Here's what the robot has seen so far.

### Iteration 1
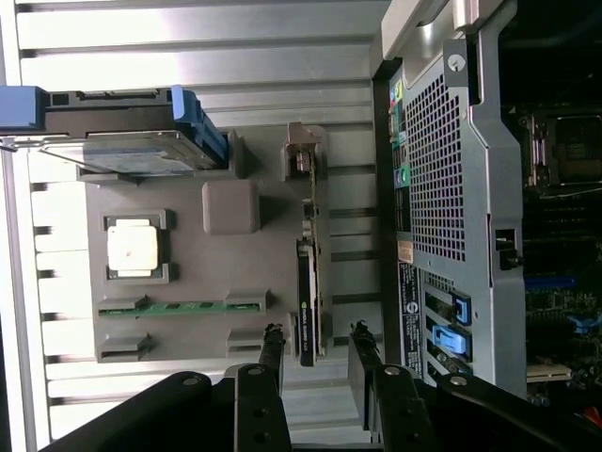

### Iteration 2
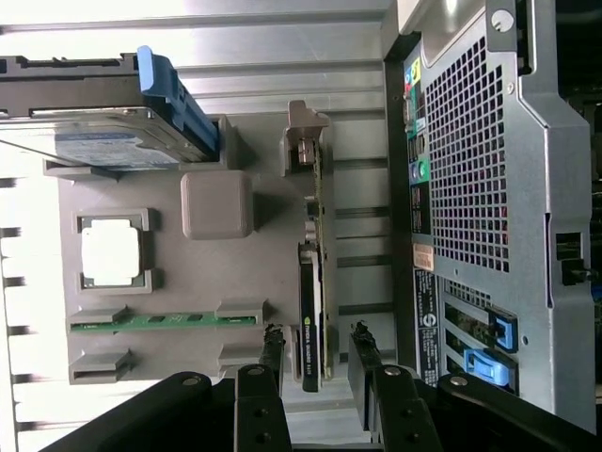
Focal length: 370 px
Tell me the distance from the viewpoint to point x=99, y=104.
143 mm
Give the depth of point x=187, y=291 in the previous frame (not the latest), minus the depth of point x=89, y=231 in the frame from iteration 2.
61 mm
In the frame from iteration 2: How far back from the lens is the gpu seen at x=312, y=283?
222 mm
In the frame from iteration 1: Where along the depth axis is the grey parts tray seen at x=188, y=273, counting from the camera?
335 mm
